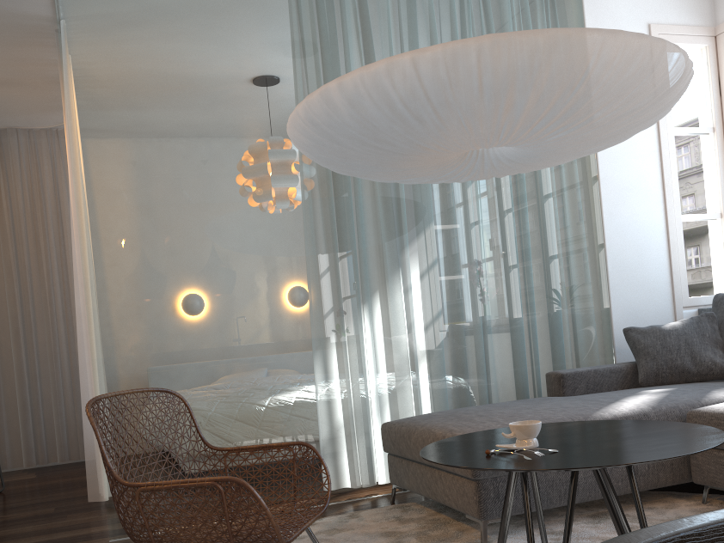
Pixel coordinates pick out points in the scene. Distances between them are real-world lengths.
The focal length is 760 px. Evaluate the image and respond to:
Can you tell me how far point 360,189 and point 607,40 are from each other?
1893 mm

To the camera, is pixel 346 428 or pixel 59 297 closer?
pixel 346 428

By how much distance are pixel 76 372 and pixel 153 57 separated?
334cm

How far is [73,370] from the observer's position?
617 centimetres

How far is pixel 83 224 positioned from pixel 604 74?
7.74 ft

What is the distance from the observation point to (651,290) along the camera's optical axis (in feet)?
14.9

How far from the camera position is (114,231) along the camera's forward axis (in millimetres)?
3577

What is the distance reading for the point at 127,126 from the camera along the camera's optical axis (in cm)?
365

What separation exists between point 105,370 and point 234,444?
699 millimetres

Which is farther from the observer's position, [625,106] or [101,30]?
[101,30]

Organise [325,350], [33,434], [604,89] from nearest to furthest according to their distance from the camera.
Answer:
[604,89] < [325,350] < [33,434]

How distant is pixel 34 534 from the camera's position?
370 centimetres

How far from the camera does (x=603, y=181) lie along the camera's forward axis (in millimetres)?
4505

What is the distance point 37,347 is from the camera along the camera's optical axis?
6160 mm

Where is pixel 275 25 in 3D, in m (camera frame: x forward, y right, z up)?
(3.95, -0.43, 1.22)

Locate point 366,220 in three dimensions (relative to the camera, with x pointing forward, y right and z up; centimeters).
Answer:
(400, 2, 26)

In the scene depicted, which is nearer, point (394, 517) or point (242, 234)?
point (394, 517)

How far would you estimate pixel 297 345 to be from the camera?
12.4 feet

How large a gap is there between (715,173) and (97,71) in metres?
21.8

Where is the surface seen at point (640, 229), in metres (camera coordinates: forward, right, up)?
(4.56, 1.65, 0.24)

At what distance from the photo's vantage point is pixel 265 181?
384 cm

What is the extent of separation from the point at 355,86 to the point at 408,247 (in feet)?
5.69

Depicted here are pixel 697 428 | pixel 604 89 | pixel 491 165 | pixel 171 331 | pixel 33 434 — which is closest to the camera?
pixel 697 428
